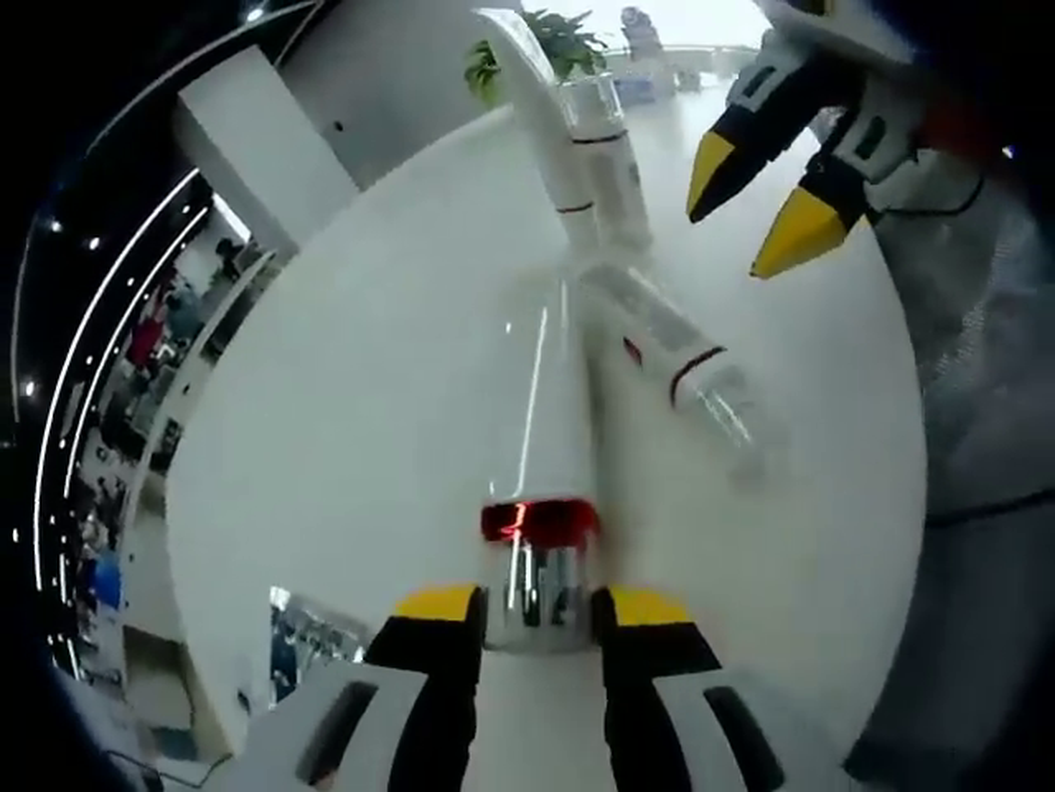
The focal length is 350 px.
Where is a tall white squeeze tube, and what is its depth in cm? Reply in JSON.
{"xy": [539, 523], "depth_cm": 10.7}
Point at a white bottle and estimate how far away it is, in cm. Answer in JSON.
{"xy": [698, 372], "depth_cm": 12.5}
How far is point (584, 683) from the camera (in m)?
0.11
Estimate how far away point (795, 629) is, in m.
0.09
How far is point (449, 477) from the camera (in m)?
0.17
